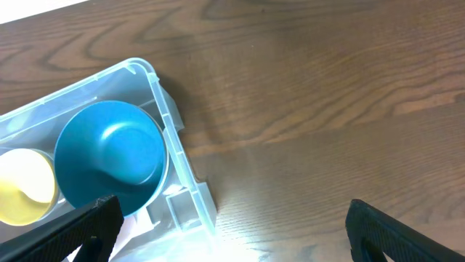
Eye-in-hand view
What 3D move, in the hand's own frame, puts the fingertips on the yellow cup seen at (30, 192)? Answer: Left: 331 mm, down: 181 mm and forward: 232 mm.
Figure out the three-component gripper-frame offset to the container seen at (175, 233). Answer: Left: 98 mm, down: 263 mm and forward: 226 mm.
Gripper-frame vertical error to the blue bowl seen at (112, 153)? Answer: Down: 130 mm.
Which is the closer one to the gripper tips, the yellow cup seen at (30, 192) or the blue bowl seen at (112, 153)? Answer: The blue bowl.
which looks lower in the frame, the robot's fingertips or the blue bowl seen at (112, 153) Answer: The robot's fingertips.
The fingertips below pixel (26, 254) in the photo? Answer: No.
